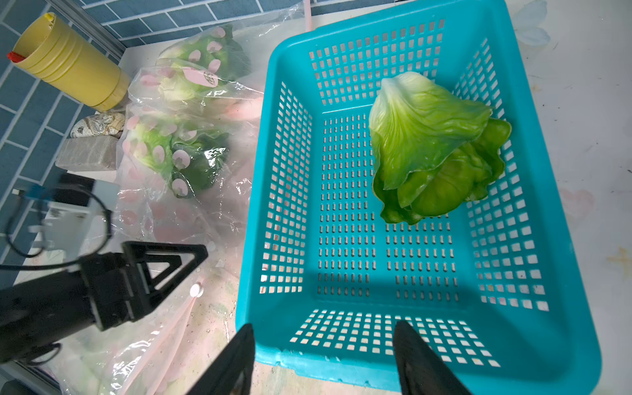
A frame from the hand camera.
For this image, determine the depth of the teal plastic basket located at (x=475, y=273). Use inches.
9.5 inches or so.

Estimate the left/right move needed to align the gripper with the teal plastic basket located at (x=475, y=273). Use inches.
For the teal plastic basket located at (x=475, y=273): 6.6 inches to the right.

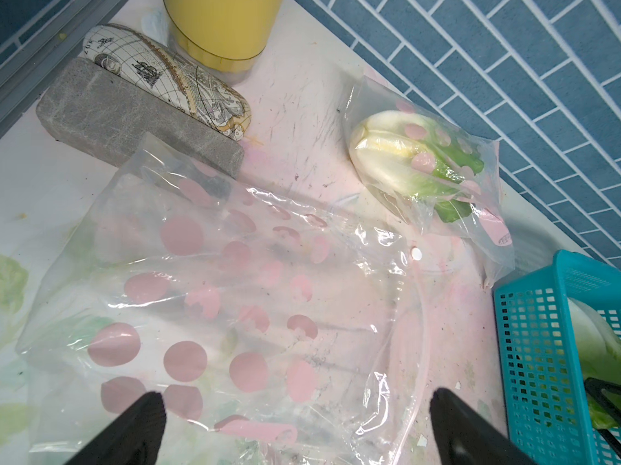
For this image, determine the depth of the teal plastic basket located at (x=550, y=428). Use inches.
13.5 inches or so.

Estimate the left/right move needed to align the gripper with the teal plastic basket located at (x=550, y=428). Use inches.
For the teal plastic basket located at (x=550, y=428): 12.6 inches to the right.

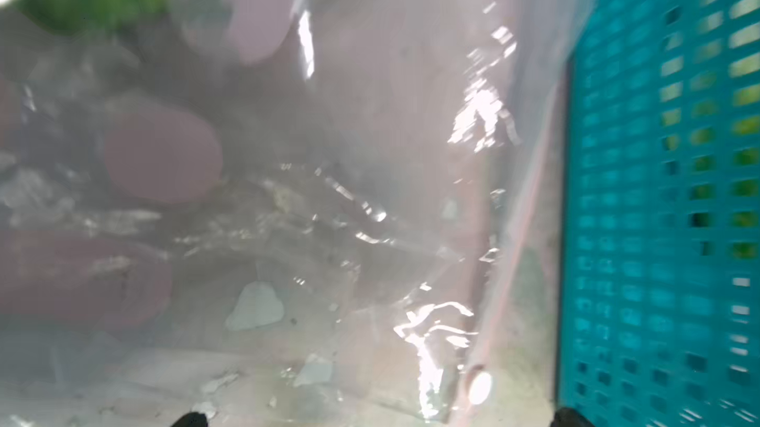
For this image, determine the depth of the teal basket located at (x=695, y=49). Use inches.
5.3 inches or so.

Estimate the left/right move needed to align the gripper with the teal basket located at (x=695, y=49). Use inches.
For the teal basket located at (x=695, y=49): 4.8 inches to the right.

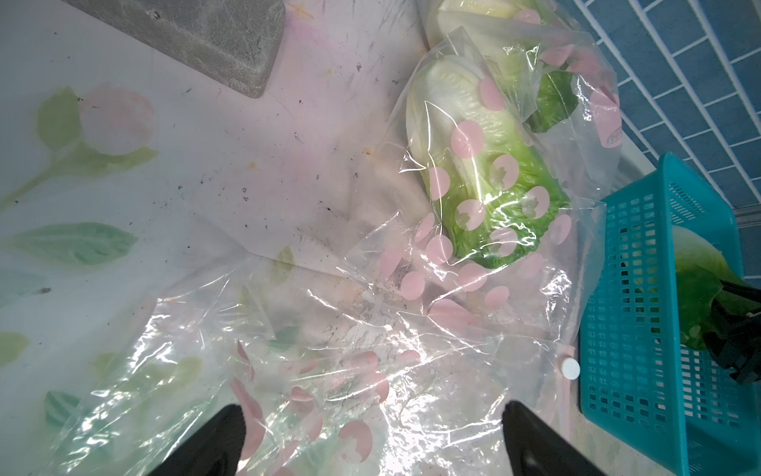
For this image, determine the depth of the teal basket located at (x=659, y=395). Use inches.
10.9 inches or so.

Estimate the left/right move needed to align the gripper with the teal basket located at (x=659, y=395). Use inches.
For the teal basket located at (x=659, y=395): 11.8 inches to the right.

